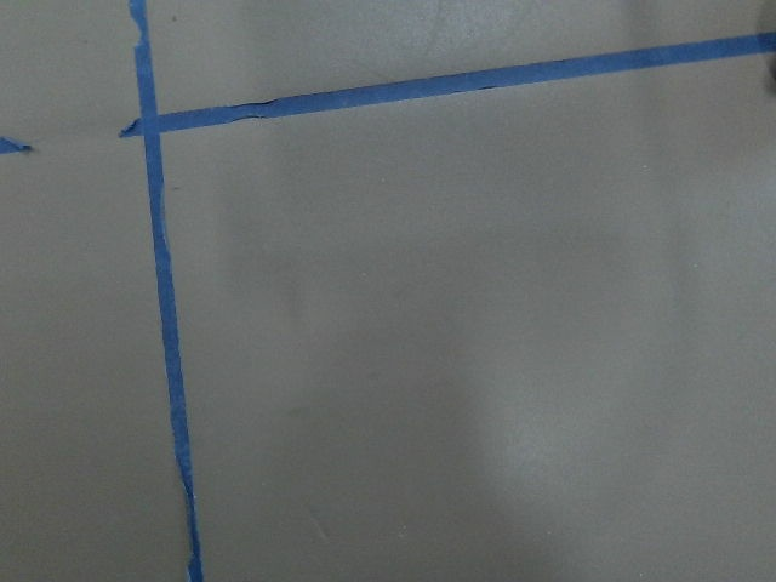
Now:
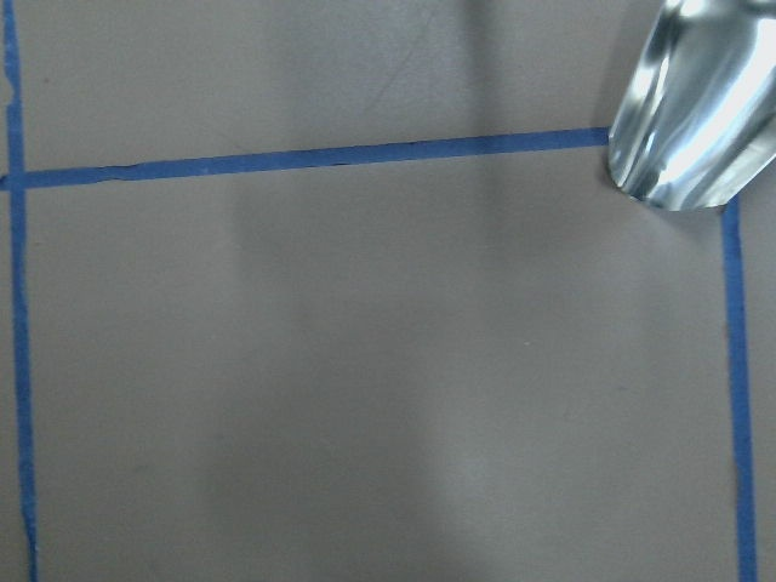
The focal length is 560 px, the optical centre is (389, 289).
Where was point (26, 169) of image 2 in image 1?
[158, 111]
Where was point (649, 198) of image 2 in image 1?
out of view
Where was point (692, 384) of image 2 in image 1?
out of view
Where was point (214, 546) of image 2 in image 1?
[372, 484]
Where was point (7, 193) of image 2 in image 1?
[141, 138]
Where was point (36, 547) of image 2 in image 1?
[193, 494]
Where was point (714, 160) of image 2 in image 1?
out of view
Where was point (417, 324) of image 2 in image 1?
[575, 250]
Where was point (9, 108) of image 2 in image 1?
[137, 50]
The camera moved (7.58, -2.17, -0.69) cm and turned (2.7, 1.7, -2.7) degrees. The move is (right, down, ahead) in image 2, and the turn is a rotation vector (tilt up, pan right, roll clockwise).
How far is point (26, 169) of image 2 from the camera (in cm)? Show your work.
Match in image 1: (158, 111)
Lens distortion: small
With the camera's turn undone = (158, 111) rotated by (-2.7, -1.7, 2.7) degrees = (150, 127)
Parallax in x = 150 - 26 = 124 px
Pixels from centre = 150 - 389 = -239 px
Depth = (focal length · move right - pixels from centre · move ahead) / parallax = (560 · 7.58 - (-239) · (-0.69)) / 124 = (4244.8 - 164.91) / 124 = 4079.89 / 124 = 32.9 cm
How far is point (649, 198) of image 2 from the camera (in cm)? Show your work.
Match in image 1: out of view, so can't triangulate
Depth ≈ 29.9 cm
